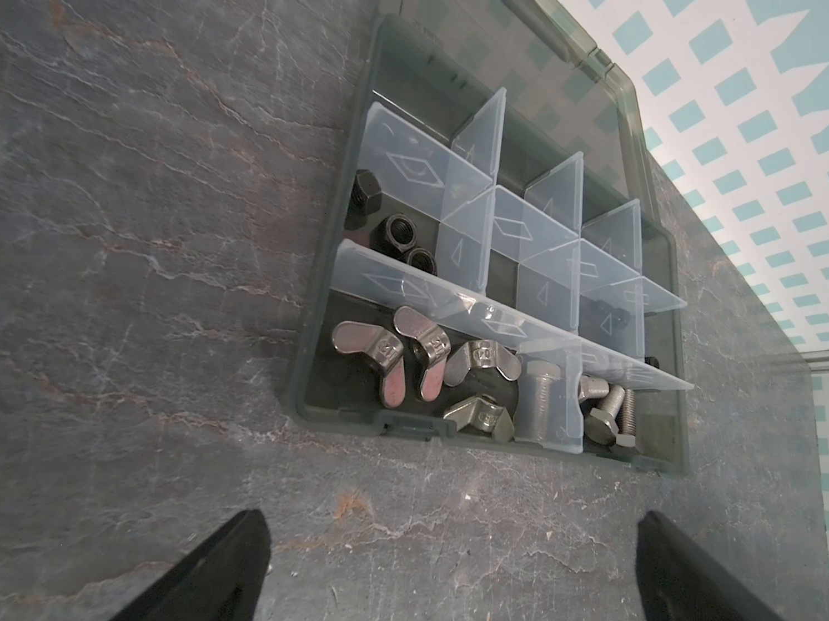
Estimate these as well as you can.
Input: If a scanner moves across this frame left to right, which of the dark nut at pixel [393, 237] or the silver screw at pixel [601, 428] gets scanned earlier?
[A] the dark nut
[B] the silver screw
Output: [A]
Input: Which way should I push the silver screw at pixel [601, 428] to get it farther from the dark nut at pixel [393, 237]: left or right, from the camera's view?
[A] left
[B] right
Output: [B]
